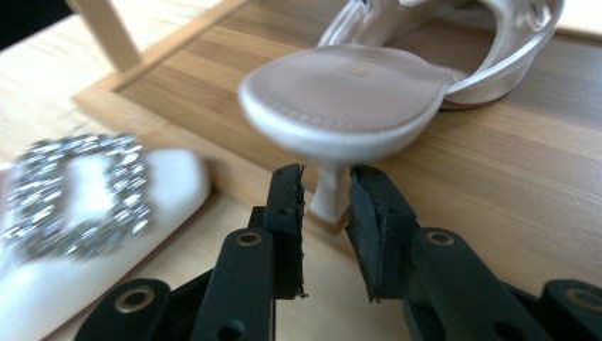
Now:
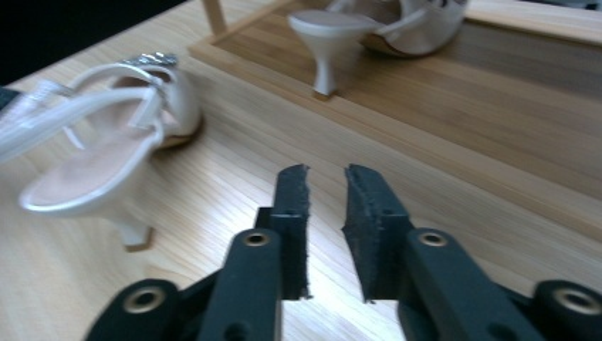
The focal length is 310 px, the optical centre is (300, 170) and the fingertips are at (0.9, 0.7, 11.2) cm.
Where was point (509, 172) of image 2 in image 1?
out of view
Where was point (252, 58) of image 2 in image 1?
[184, 122]
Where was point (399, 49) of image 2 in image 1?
[463, 101]
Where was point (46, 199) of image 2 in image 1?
out of view
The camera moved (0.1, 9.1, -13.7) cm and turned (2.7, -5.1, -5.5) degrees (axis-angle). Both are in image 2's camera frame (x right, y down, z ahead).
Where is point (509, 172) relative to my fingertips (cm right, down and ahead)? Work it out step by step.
In image 1: out of view, so can't triangulate
Estimated depth ≈ 20.0 cm
Right of the camera = (x - centre x) * depth / focal length = (509 - 300) * 20.0 / 310 = 13.5 cm
Down from the camera = (y - centre y) * depth / focal length = (172 - 170) * 20.0 / 310 = 0.1 cm
Offset = (right, down, depth) - fingertips = (13.5, 0.1, 20.0) - (0.9, 0.7, 11.2) = (12.6, -0.6, 8.8) cm
Between the fingers? no
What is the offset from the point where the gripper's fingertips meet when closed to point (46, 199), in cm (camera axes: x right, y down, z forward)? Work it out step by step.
In image 1: out of view, so can't triangulate
Estimated depth ≈ 14.3 cm
Right of the camera ≈ -11.9 cm
Down from the camera ≈ 1.4 cm
Offset = (right, down, depth) - fingertips = (-11.9, 1.4, 14.3) - (0.9, 0.7, 11.2) = (-12.8, 0.7, 3.1) cm
Between the fingers? no
